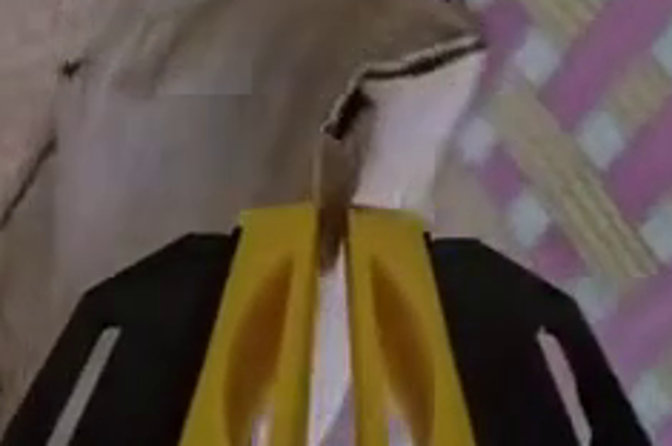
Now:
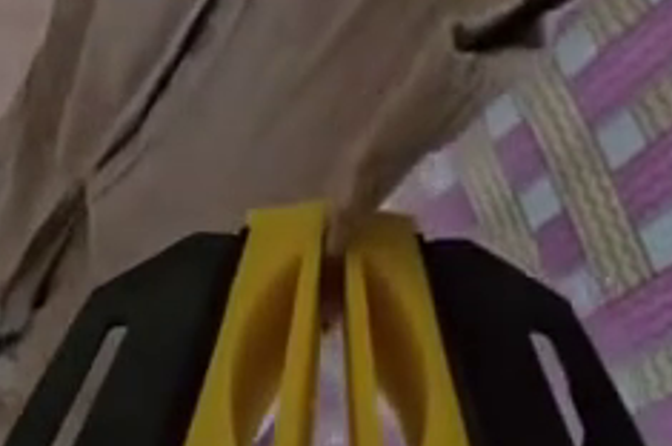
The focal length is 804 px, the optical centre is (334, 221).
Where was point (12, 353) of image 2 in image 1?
out of view
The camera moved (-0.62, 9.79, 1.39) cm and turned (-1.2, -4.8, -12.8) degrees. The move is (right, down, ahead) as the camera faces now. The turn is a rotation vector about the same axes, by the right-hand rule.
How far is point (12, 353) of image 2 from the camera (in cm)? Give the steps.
In image 1: out of view, so can't triangulate
Depth by eye: about 74.2 cm
